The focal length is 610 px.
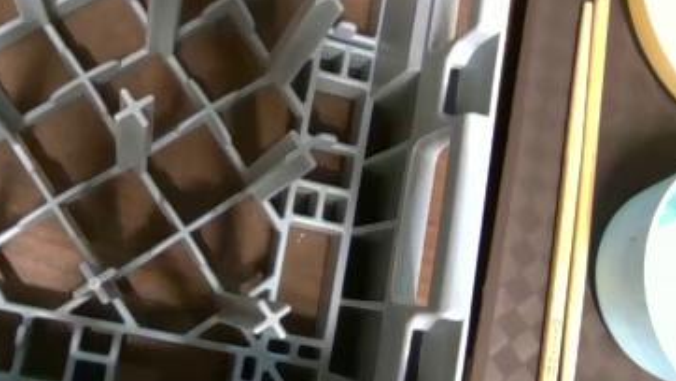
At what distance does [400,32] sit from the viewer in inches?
10.81

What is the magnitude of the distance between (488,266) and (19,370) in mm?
216

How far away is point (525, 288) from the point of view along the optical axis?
0.308m

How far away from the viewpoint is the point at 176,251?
256 millimetres

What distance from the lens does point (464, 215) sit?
0.634 ft

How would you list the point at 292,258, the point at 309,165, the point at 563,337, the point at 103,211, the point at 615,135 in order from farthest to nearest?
the point at 615,135, the point at 563,337, the point at 292,258, the point at 103,211, the point at 309,165

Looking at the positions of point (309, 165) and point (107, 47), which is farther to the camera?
point (107, 47)

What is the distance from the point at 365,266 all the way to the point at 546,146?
0.395 ft

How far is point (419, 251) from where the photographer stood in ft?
0.731

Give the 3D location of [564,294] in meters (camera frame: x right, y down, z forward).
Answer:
(0.109, 0.051, 0.313)

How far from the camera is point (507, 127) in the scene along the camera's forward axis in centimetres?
31.9

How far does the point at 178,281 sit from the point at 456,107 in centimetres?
13.3

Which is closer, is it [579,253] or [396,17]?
[396,17]

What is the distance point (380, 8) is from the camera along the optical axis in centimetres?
29.7

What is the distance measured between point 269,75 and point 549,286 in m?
0.170

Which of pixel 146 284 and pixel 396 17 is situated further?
pixel 396 17

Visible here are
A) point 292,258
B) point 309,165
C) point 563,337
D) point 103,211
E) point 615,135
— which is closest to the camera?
point 309,165

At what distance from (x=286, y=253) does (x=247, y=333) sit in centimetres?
4.0

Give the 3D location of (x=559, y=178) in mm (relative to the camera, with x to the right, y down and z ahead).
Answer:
(109, -6, 323)

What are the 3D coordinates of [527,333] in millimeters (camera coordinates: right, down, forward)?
(89, 69, 305)

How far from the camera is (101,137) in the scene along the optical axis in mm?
256

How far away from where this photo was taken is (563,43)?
13.26 inches

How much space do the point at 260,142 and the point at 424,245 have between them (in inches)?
3.64
